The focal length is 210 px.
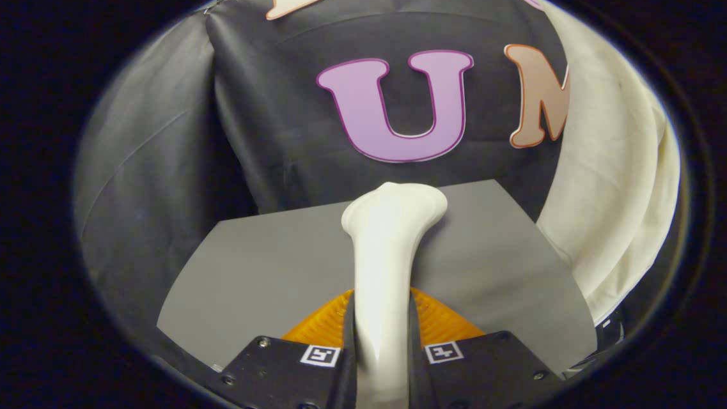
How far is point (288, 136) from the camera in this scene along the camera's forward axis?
0.437 metres

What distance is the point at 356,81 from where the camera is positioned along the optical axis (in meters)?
0.371

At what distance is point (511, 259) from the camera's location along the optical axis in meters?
0.152

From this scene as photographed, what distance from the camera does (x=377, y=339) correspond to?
0.316 feet

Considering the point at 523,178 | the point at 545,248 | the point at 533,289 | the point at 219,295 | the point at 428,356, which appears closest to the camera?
the point at 428,356

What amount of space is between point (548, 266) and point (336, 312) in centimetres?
18.9

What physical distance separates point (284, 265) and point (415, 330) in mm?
175

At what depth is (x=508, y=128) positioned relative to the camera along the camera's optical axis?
15.03 inches

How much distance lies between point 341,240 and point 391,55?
41.6 centimetres

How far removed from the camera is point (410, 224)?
0.550 feet

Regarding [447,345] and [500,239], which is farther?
[500,239]

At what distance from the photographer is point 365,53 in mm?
320

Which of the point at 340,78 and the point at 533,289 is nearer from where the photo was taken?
the point at 533,289

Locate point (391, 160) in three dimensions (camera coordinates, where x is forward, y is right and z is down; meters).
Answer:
(0.485, 0.065, -0.120)

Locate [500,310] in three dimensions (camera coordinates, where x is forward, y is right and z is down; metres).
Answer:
(0.115, 0.102, 0.093)

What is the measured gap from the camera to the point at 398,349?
92 millimetres

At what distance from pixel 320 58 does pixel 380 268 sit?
1.495 feet

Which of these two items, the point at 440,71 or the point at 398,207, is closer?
the point at 398,207

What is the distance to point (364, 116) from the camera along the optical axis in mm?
426

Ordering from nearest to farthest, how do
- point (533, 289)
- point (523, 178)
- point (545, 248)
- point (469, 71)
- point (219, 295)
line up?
point (533, 289) < point (545, 248) < point (219, 295) < point (469, 71) < point (523, 178)

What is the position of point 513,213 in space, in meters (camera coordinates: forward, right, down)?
(0.203, 0.178, 0.012)

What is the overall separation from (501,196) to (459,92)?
0.288 metres

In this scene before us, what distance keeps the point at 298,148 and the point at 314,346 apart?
466 millimetres
